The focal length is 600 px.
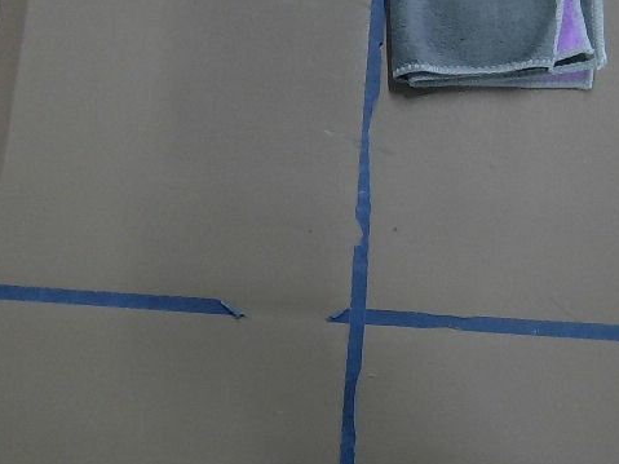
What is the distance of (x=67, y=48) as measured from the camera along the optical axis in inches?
16.33

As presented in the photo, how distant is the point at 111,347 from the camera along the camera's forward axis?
1.317ft

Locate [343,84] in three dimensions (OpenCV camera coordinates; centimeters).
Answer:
(2.2, -9.7, 39.3)

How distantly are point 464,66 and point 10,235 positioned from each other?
318 millimetres

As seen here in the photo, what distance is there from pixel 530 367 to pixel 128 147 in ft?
0.979

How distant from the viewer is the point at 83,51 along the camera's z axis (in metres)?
0.413

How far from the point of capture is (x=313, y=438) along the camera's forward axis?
384 mm

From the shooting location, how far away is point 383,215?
386mm

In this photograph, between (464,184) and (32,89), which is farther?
(32,89)

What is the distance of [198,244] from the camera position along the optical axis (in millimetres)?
398

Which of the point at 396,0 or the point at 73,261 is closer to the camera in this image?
the point at 396,0

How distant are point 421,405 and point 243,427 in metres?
0.115

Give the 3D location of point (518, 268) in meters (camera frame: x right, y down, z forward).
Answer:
(0.134, 0.023, 0.375)

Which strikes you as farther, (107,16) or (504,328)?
(107,16)

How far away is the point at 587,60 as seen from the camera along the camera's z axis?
1.198ft

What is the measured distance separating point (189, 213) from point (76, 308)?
97 millimetres

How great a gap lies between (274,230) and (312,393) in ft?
0.353

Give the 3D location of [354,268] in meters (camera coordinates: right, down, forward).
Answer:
(0.029, 0.023, 0.386)

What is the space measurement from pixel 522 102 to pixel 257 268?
20.3cm

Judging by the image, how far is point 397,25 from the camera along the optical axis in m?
0.373

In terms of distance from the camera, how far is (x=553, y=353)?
1.213ft
